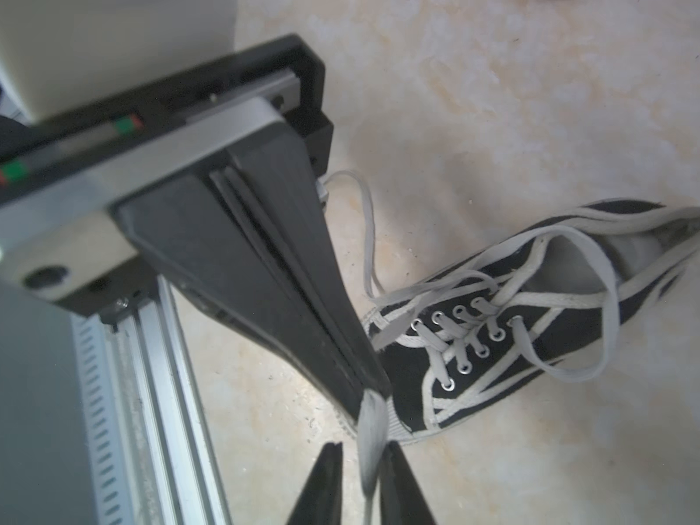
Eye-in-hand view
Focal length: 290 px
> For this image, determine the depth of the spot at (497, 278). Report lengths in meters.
Looks like 0.173 meters.
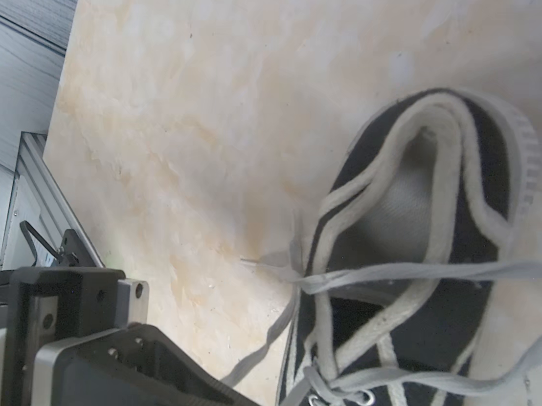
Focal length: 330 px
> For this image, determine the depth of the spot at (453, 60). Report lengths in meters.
Looks like 0.201 meters.
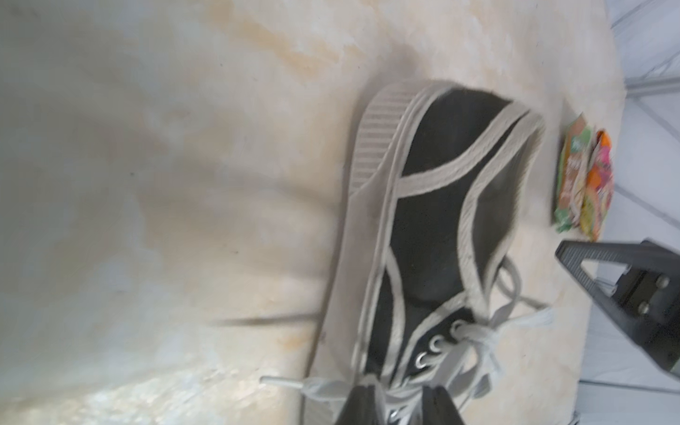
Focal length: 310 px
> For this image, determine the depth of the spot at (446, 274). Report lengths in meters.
Looks like 0.131 meters.
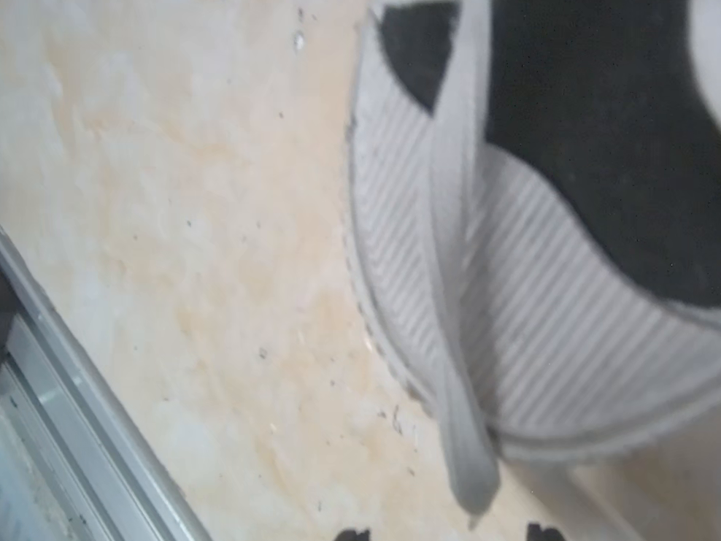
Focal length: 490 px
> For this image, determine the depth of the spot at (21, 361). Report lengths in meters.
Looks like 0.268 meters.
